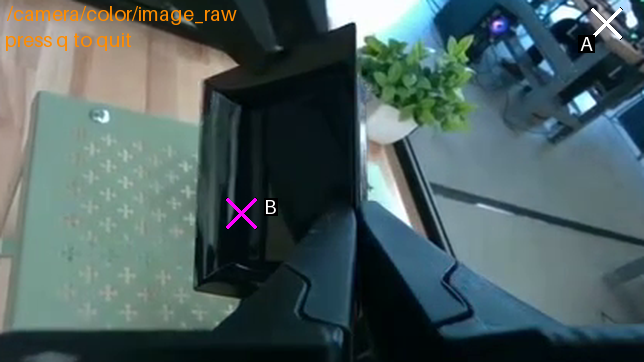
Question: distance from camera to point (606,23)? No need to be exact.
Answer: 3.1 m.

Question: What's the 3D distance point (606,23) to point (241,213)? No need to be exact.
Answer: 3.6 m.

